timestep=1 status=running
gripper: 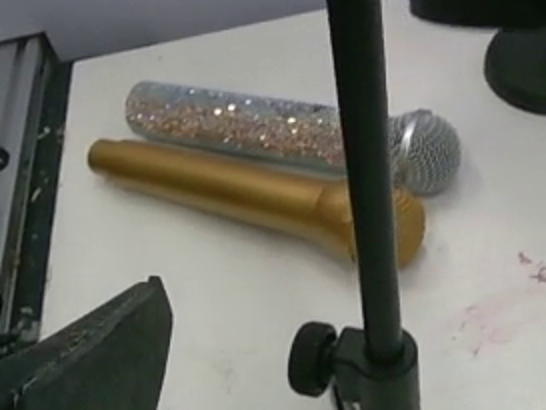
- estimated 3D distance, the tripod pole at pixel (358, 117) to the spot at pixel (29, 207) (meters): 0.438
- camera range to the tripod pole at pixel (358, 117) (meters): 0.160
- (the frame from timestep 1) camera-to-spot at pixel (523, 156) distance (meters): 0.486
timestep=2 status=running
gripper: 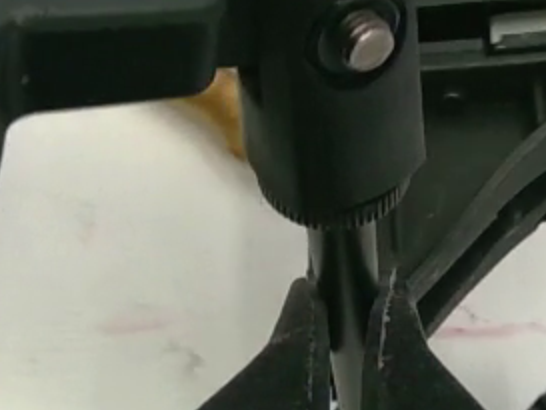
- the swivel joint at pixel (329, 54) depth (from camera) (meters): 0.095
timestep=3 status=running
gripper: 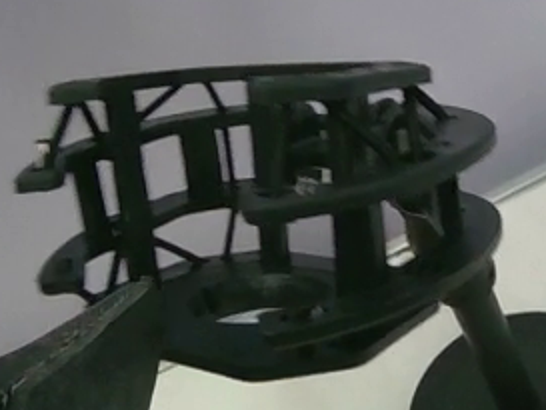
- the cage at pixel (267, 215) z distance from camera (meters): 0.148
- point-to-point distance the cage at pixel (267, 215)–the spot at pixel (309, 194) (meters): 0.009
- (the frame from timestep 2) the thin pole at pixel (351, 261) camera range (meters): 0.123
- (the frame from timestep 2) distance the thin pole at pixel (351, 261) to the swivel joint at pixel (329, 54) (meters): 0.039
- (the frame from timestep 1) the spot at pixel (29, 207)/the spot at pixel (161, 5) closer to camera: spot at pixel (29, 207)
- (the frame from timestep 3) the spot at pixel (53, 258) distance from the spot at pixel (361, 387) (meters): 0.239
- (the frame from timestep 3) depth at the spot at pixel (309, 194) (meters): 0.149
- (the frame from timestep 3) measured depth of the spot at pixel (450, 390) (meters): 0.353
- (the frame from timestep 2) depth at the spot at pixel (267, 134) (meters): 0.106
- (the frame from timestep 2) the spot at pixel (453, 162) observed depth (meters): 0.207
